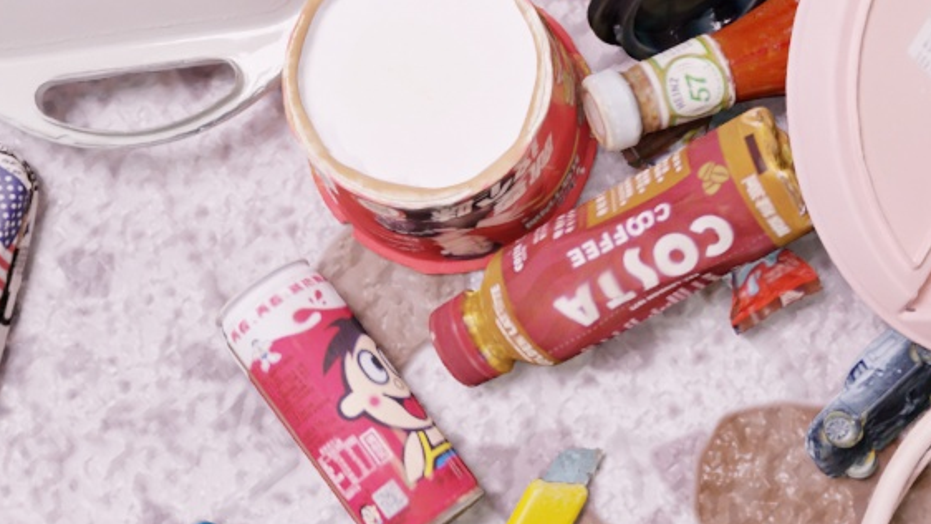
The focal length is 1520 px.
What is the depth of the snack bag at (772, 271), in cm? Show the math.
Opposite edges: (710, 121), (779, 309)
Physical span ≈ 9.0 cm
Span in pixels = √((779 − 710)² + (309 − 121)²) = 200 px
Depth = focal length × physical span ÷ span in pixels = 1520 × 9.0 ÷ 200 = 68.4 cm
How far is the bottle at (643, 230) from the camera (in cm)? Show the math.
Opposite edges: (436, 352), (794, 162)
Physical span ≈ 17.4 cm
Span in pixels = √((794 − 436)² + (352 − 162)²) = 405 px
Depth = focal length × physical span ÷ span in pixels = 1520 × 17.4 ÷ 405 = 65.3 cm
